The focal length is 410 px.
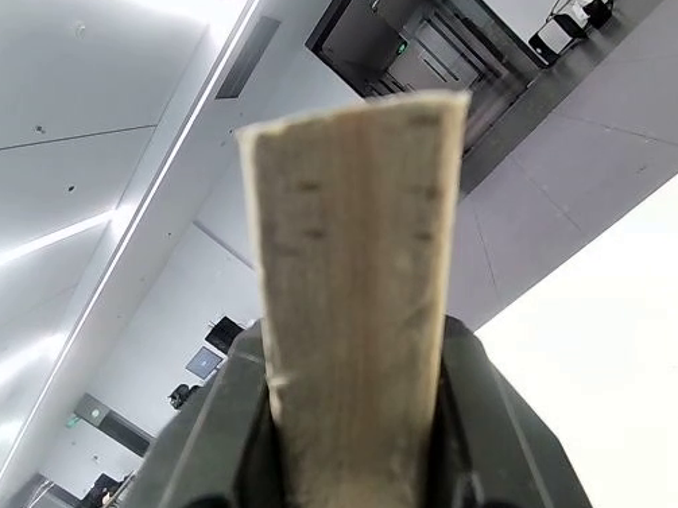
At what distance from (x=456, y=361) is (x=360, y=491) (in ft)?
0.09

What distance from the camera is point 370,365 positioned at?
57mm

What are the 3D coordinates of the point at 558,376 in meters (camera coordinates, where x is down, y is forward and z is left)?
(0.091, 0.287, -0.162)

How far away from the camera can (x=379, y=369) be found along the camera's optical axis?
57 millimetres

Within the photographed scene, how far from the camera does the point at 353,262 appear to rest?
5.5cm

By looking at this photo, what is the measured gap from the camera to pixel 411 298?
0.06m

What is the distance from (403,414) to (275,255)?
1.17 inches

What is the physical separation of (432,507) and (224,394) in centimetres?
3.7

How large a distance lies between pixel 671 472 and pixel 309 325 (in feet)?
0.75

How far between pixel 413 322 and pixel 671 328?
270mm

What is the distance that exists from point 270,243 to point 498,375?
0.04 m

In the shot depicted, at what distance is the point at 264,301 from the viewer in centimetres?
5.7

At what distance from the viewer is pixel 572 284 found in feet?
1.16

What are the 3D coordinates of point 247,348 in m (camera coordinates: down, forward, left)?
(0.016, 0.069, 0.015)

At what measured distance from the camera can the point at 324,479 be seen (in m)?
0.06

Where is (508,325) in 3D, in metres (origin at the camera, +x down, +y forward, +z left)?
(0.071, 0.391, -0.168)

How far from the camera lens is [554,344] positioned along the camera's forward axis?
0.32m

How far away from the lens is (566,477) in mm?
50
